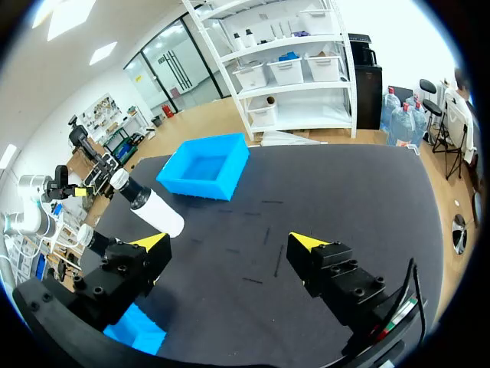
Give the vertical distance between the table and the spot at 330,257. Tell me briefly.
Its height is 19.7 cm.
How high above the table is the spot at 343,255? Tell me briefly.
It's 19.3 cm up.
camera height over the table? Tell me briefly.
It's 27.6 cm up.
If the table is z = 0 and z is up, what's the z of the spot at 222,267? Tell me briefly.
Its height is 0.0 cm.
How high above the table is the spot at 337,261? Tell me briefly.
Its height is 19.3 cm.
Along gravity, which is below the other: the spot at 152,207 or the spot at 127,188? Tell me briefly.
The spot at 152,207 is lower.
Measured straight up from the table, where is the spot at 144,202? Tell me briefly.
It's 12.6 cm up.
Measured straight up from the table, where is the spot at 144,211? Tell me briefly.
It's 11.2 cm up.
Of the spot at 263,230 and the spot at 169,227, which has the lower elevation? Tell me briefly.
It's the spot at 263,230.
